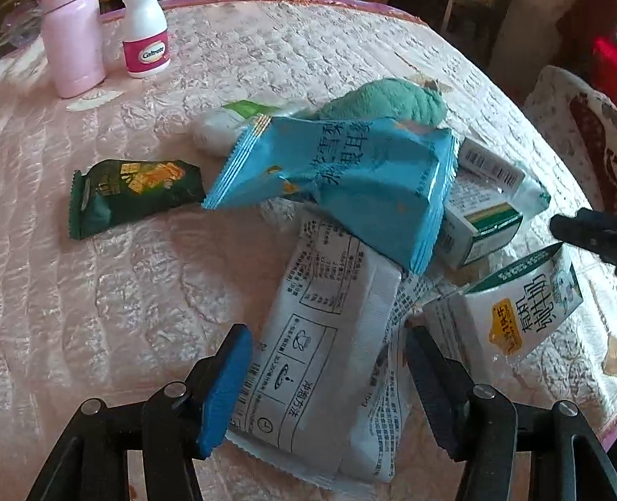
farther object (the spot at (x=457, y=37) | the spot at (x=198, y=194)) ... The spot at (x=457, y=37)
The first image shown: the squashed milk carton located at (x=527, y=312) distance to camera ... 13 centimeters
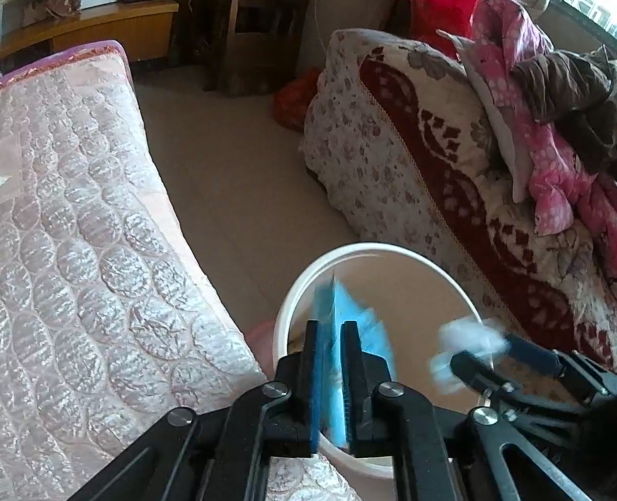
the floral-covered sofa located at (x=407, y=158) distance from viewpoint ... 59 centimeters
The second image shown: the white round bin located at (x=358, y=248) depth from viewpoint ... 35 centimeters
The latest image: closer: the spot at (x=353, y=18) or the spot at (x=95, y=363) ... The spot at (x=95, y=363)
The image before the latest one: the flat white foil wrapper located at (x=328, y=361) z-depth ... 12 centimeters
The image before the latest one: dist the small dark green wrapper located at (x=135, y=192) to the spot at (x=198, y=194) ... 4 centimeters
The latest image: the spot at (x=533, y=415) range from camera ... 11 centimeters
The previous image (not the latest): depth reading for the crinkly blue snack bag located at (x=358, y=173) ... 14 centimeters
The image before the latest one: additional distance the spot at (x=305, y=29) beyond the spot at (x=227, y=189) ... 20 centimeters
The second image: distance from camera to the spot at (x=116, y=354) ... 14 centimeters
